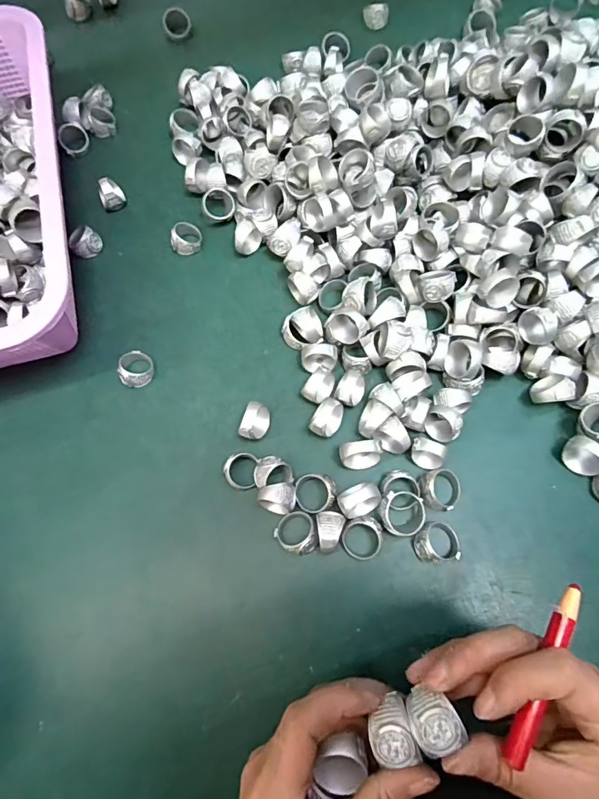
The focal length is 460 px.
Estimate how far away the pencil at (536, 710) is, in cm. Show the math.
Opposite edges: (578, 585), (510, 767)
Real span across the line of sight ≈ 8.0 cm
Span in the image = √((578 - 510)² + (767 - 585)²) = 194 px
Depth = focal length × real span / span in the image = 460 × 8.0 / 194 = 19.0 cm
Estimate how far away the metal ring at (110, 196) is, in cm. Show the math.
Opposite edges: (104, 177), (117, 211)
Real span across the line of sight ≈ 3.0 cm
Span in the image = √((117 - 104)² + (211 - 177)²) = 36 px
Depth = focal length × real span / span in the image = 460 × 3.0 / 36 = 38.3 cm
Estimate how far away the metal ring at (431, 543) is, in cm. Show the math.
Opposite edges: (412, 543), (459, 543)
Real span across the line of sight ≈ 3.0 cm
Span in the image = 459 - 412 = 47 px
Depth = focal length × real span / span in the image = 460 × 3.0 / 47 = 29.4 cm
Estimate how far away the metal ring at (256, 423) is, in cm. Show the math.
Opposite edges: (262, 403), (249, 440)
Real span across the line of sight ≈ 2.6 cm
Span in the image = √((262 - 249)² + (440 - 403)²) = 39 px
Depth = focal length × real span / span in the image = 460 × 2.6 / 39 = 30.7 cm
